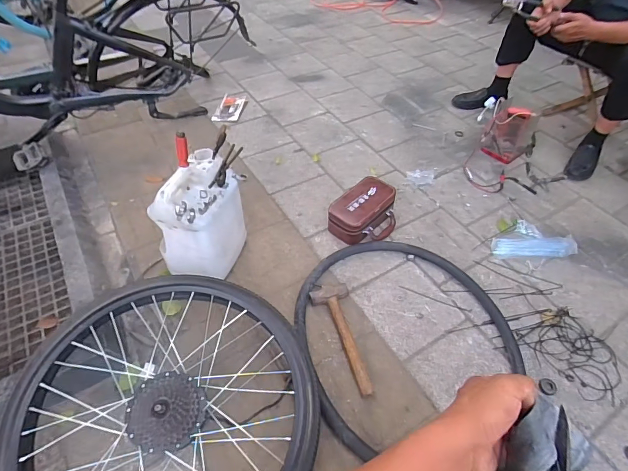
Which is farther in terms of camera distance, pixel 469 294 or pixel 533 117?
pixel 533 117

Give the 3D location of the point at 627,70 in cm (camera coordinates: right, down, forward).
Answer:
(97.1, -51.0, 112.3)

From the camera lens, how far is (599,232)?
116.4 cm

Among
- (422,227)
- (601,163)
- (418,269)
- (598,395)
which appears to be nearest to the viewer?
(598,395)

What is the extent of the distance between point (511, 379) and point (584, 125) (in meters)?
1.554

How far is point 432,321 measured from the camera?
1031 millimetres

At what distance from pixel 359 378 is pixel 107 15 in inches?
53.36

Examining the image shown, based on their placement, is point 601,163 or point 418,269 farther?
point 601,163

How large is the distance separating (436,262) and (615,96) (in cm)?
79.9

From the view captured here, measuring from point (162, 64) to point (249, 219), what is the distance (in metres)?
0.777

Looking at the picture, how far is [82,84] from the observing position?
147.6 cm

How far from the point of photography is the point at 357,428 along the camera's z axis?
2.920 ft

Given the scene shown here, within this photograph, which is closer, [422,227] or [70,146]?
[422,227]

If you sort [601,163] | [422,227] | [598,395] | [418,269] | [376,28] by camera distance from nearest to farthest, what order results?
1. [598,395]
2. [418,269]
3. [422,227]
4. [601,163]
5. [376,28]

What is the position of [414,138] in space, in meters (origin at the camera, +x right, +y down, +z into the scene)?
(0.414, -0.397, 1.534)

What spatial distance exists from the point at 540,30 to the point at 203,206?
46.51 inches

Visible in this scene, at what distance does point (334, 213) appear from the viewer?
1208 mm

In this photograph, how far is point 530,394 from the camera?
15.28 inches

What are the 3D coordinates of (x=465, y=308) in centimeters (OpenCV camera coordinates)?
(43.3, 20.8, 106.3)

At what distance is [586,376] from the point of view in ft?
2.992

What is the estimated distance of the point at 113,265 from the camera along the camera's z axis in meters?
1.181

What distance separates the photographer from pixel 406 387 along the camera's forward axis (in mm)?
923

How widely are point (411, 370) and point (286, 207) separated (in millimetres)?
670
